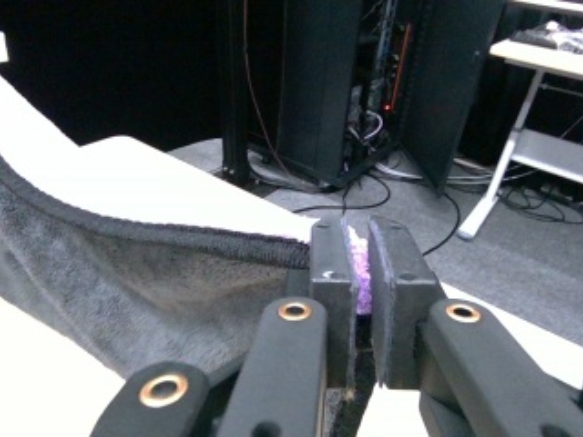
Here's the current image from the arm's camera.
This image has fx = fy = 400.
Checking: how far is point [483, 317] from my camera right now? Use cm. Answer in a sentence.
I'd estimate 6 centimetres.
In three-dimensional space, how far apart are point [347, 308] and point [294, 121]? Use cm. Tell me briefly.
Just about 173 centimetres.
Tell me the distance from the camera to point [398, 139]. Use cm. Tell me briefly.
Looks like 209 centimetres.
